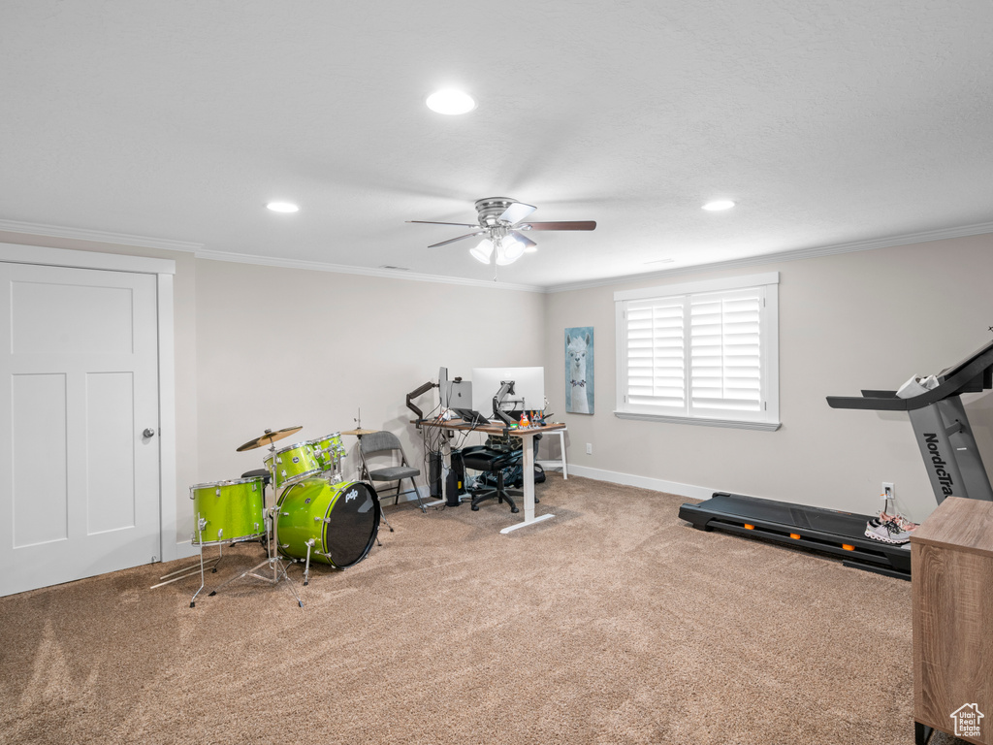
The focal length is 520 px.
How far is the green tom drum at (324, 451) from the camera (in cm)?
374.0
